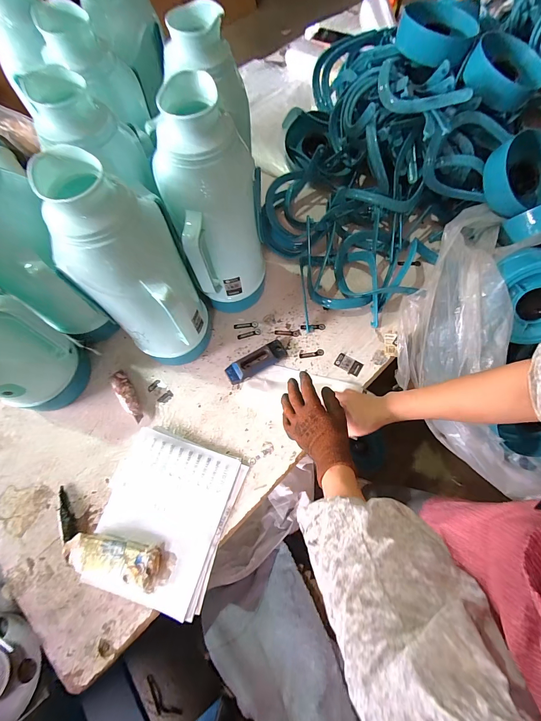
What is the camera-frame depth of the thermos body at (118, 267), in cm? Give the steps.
Opposite edges: (67, 145), (167, 364)
Actual span parallel to the image plane ≈ 39.3 cm
Apparent span = √((167 − 67)² + (364 − 145)²) = 241 px
Focal length ≈ 300 px
Depth = focal length × actual span ÷ apparent span = 300 × 39.3 ÷ 241 = 48.9 cm
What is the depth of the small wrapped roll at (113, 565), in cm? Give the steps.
Opposite edges: (63, 548), (160, 570)
Actual span parallel to the image plane ≈ 16.3 cm
Apparent span = √((160 − 63)² + (570 − 548)²) = 99 px
Depth = focal length × actual span ÷ apparent span = 300 × 16.3 ÷ 99 = 49.4 cm
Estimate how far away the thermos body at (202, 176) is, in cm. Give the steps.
Opposite edges: (167, 80), (258, 299)
Actual span parallel to the image plane ≈ 42.0 cm
Apparent span = √((258 − 167)² + (299 − 80)²) = 237 px
Depth = focal length × actual span ÷ apparent span = 300 × 42.0 ÷ 237 = 53.2 cm
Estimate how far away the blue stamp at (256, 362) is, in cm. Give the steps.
Opposite edges: (227, 378), (284, 346)
Actual span parallel to the image plane ≈ 13.6 cm
Apparent span = √((284 − 227)² + (378 − 346)²) = 65 px
Depth = focal length × actual span ÷ apparent span = 300 × 13.6 ÷ 65 = 62.8 cm
